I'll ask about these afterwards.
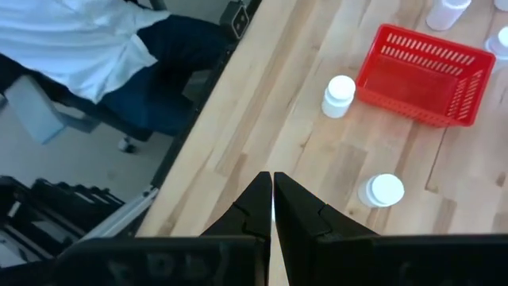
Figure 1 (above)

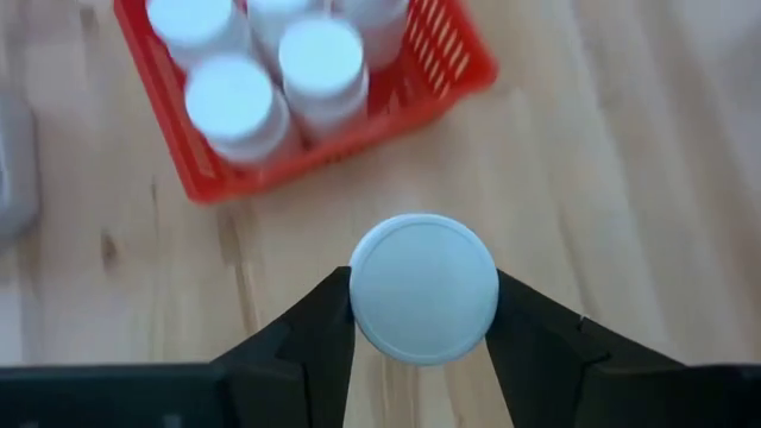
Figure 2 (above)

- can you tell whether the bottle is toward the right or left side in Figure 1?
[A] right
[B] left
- [A]
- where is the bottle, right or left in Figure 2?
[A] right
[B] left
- [B]
